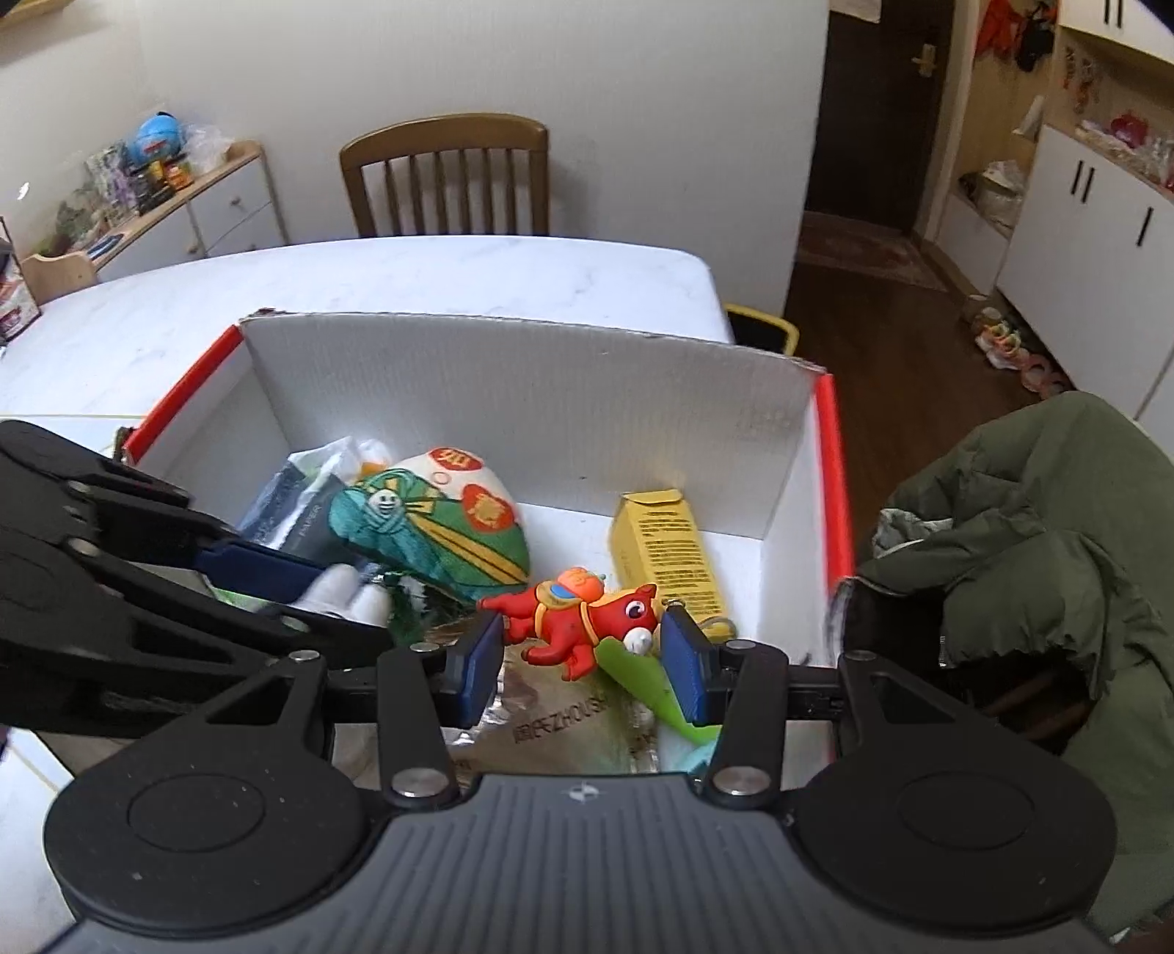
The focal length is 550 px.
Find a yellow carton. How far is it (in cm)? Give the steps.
Position in the image: (665, 551)
Opposite edges: (618, 575), (701, 546)
Apparent size = sqrt((701 - 618)^2 + (575 - 546)^2) = 88 px
Actual size: about 3.9 cm
Depth = focal length * actual size / apparent size = 550 * 3.9 / 88 = 24.4 cm
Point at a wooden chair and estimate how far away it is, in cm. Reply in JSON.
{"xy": [445, 137], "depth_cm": 92.0}
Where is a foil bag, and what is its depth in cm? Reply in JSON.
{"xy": [558, 720], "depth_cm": 17.7}
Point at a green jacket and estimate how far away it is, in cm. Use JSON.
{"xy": [1028, 514], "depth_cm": 38.9}
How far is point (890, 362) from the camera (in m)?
1.63
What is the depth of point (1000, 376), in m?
1.61
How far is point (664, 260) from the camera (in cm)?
47.4
